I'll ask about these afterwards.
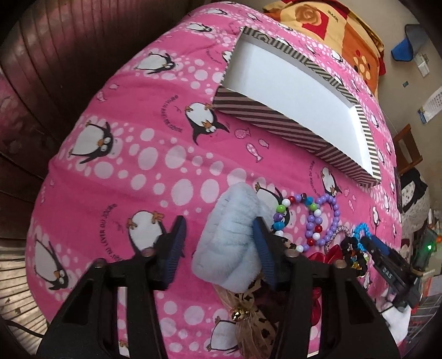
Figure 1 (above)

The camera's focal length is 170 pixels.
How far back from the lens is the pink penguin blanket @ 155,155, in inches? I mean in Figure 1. It's about 5.7 inches away.
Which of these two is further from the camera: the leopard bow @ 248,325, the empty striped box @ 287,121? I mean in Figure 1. The empty striped box is the more distant one.
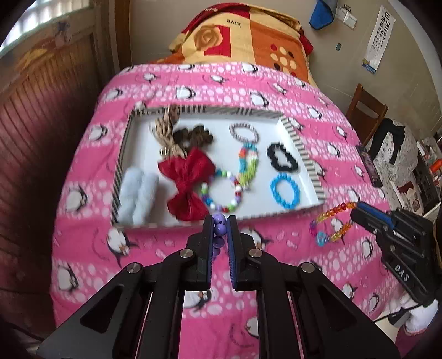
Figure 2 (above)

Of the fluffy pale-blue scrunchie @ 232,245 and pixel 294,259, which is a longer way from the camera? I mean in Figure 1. The fluffy pale-blue scrunchie @ 232,245 sits farther back.
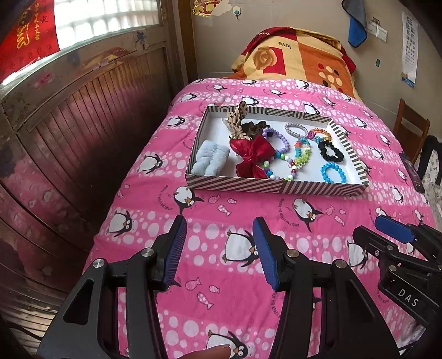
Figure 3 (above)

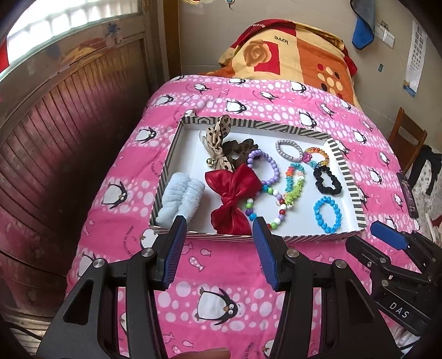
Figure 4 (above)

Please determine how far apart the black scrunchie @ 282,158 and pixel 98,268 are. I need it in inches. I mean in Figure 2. Around 14.6 inches, point to point.
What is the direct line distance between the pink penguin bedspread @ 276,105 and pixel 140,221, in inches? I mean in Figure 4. approx 16.1 inches
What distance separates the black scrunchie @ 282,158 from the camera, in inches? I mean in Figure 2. 12.7 inches or so.
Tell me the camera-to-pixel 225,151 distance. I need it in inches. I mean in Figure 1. It's roughly 6.6 inches from the lens.
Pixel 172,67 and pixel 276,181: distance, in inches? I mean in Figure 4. The distance is about 27.0 inches.
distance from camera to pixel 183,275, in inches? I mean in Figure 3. The depth is 7.5 inches.
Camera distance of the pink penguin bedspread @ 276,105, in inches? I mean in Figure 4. It's about 15.6 inches away.
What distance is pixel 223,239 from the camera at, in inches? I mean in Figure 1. Estimated at 3.8 inches.
